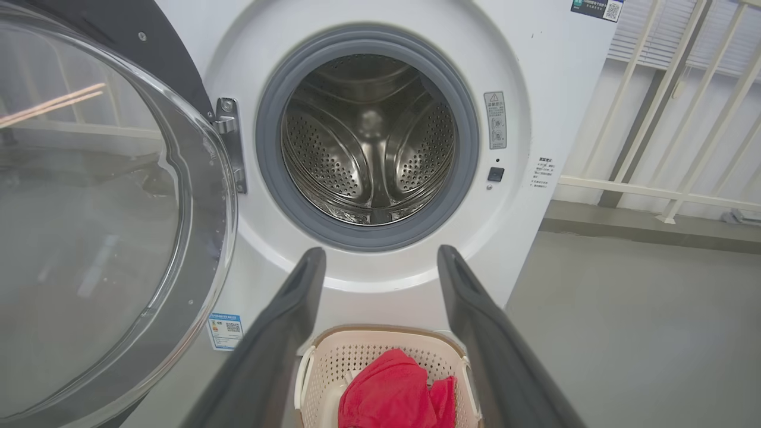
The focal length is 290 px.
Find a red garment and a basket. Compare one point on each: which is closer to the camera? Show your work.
Red garment: pixel (389, 400), depth ≈ 48.7 cm
Basket: pixel (347, 348), depth ≈ 60.5 cm
Depths: 48.7 < 60.5
Answer: red garment
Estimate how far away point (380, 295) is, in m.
0.566
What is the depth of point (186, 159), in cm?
30.9
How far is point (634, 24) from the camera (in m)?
1.156
